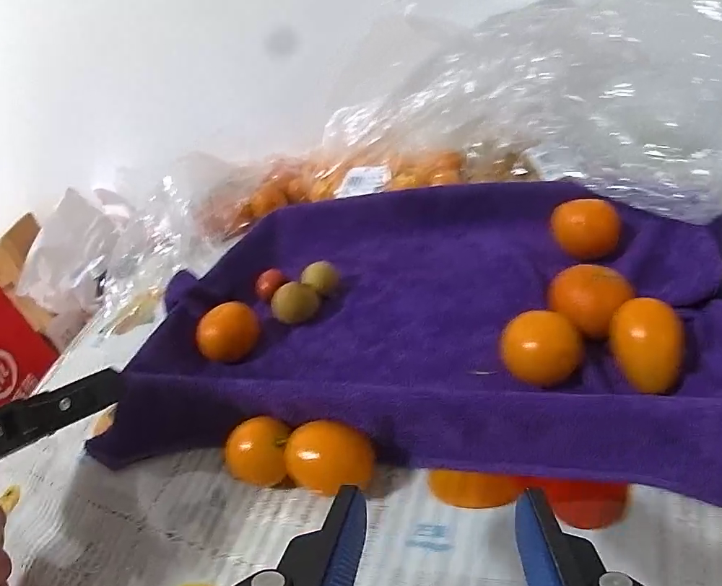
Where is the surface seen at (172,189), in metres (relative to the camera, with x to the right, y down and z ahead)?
(-0.181, -0.104, 0.391)

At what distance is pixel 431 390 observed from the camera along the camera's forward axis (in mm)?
159

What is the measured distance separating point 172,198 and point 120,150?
1.215 ft

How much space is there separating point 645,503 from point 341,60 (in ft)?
1.620

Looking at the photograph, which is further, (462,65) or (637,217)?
(462,65)

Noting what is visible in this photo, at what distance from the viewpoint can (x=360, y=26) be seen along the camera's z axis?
1.400ft

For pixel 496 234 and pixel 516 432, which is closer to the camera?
pixel 516 432

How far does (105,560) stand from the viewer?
0.583 feet

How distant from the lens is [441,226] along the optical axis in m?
0.330

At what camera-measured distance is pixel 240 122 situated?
1.804 ft

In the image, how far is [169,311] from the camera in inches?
11.92

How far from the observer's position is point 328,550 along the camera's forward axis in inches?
3.09

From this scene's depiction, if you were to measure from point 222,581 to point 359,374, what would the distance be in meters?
0.123

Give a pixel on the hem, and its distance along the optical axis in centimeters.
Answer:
(534,435), 14.4 centimeters

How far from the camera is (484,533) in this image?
141 millimetres

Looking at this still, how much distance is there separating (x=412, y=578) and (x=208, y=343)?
0.612 feet

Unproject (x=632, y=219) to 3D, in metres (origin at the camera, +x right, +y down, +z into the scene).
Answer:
(0.166, -0.054, 0.241)

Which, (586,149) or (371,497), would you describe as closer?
(371,497)
